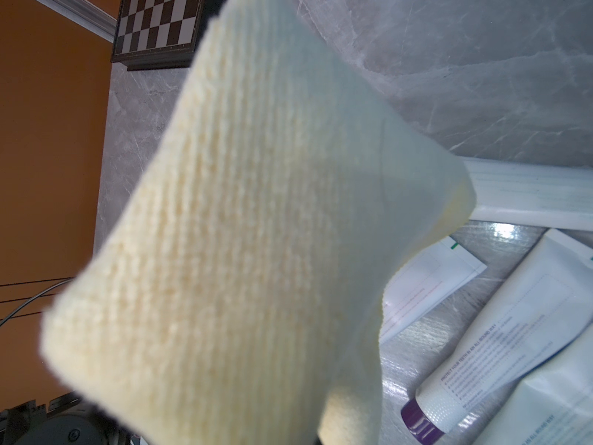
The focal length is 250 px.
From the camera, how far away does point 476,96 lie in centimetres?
22.2

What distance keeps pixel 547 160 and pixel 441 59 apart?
113 millimetres

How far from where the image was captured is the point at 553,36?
0.659ft

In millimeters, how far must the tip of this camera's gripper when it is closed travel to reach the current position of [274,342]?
52

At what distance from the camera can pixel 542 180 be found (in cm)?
18.5

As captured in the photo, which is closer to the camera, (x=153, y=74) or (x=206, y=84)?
(x=206, y=84)

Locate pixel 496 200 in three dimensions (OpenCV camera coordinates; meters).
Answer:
(0.145, -0.016, 0.200)

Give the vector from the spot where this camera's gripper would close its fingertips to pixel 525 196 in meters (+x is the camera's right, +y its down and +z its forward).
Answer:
(0.166, -0.066, 0.094)

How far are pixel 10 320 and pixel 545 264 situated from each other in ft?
3.028

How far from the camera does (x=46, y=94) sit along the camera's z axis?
51.2 centimetres

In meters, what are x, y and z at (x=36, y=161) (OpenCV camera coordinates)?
(-0.601, -0.132, 0.511)

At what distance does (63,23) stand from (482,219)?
0.886 meters

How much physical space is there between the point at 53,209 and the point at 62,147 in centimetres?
14.2

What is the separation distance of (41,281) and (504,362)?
84.8 centimetres

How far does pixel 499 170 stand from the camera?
0.199m

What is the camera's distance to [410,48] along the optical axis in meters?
0.248

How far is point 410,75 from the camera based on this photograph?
0.810ft

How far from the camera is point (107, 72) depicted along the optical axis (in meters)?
0.605

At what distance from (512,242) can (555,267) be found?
0.087ft

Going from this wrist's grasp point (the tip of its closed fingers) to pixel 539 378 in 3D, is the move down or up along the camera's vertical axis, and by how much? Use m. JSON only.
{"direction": "down", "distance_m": 0.049}

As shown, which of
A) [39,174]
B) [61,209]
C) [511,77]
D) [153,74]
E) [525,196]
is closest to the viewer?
[525,196]

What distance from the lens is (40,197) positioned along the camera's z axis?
1.723 ft

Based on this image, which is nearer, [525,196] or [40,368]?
[525,196]

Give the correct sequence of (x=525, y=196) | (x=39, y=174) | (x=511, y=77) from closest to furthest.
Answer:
(x=525, y=196)
(x=511, y=77)
(x=39, y=174)

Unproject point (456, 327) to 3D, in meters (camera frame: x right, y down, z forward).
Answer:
(0.130, 0.080, 0.222)

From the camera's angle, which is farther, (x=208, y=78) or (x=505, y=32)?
(x=505, y=32)

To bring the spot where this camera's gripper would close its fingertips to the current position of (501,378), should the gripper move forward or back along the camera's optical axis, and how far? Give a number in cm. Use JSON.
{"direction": "forward", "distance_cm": 9.6}
